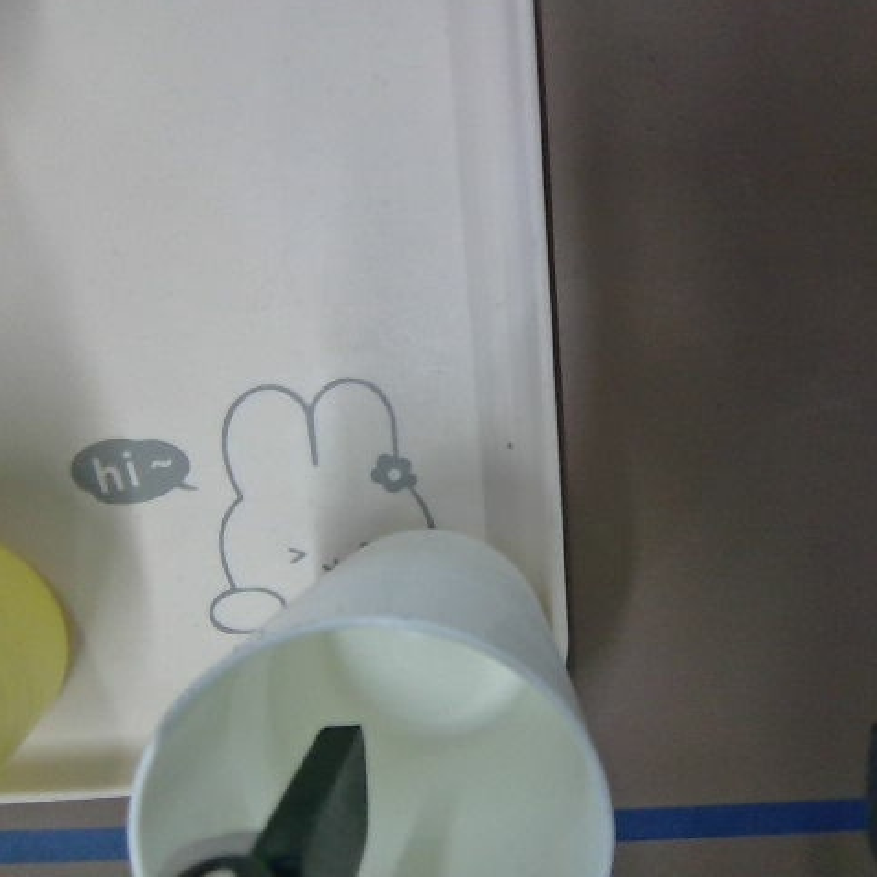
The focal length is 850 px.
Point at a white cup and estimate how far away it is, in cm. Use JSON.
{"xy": [495, 712], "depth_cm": 22.2}
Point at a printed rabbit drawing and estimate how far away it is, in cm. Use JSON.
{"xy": [324, 482], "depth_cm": 21.0}
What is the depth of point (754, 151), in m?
0.200
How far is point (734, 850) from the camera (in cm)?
23.6
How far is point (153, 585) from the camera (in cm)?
21.4
